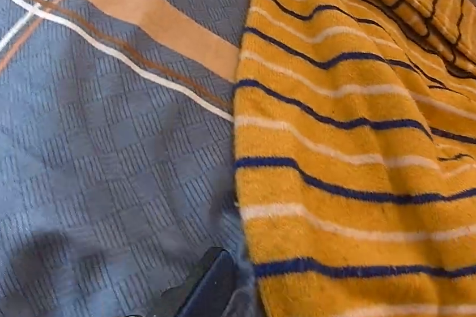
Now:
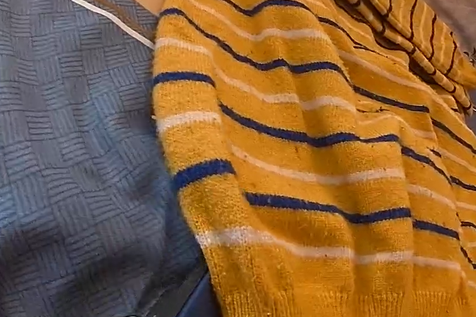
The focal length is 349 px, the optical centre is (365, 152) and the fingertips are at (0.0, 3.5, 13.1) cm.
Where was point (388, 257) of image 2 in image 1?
[469, 309]
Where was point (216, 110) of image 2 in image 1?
[299, 198]
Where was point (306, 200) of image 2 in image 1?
[394, 264]
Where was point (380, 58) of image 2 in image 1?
[455, 95]
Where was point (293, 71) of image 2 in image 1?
[375, 128]
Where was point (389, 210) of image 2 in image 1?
[471, 266]
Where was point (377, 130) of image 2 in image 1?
[458, 184]
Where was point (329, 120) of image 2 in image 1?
[414, 181]
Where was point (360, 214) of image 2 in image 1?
[444, 269]
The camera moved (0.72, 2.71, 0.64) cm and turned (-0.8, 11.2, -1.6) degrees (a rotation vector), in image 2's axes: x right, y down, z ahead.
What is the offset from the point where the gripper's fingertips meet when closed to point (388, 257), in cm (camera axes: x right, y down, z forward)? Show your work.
Same point in image 1: (469, 309)
Lens distortion: too large to triangulate
Estimated depth ≈ 14.9 cm
Right of the camera = (x − centre x) × depth / focal length = (388 − 365) × 14.9 / 349 = 1.0 cm
Down from the camera = (y − centre y) × depth / focal length = (257 − 152) × 14.9 / 349 = 4.5 cm
From the fingertips = (right, down, depth) − fingertips = (1.0, 4.5, 14.9) − (0.0, 3.5, 13.1) = (1.0, 1.0, 1.8) cm
Is that point where the fingertips would close? maybe
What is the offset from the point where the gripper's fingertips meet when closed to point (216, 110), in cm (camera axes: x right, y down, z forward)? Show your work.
Same point in image 1: (299, 198)
Lens distortion: significant, but it mostly cancels in the depth
Without the rotation = (299, 198) rotated by (0.8, -11.2, 1.6) degrees = (224, 193)
Parallax in y = 193 − 110 = 83 px
Pixels from centre = 193 − 152 = 41 px
Depth = (focal length × move down − pixels from centre × move ahead) / parallax = (349 × 2.71 − 41 × 0.64) / 83 = (945.79 − 26.24) / 83 = 919.55 / 83 = 11.1 cm
Right of the camera ≈ -5.1 cm
Down from the camera ≈ -1.4 cm
From the fingertips = (right, down, depth) − fingertips = (-5.1, -1.4, 11.1) − (0.0, 3.5, 13.1) = (-5.1, -4.9, -2.0) cm
Is that point where the fingertips would close? no
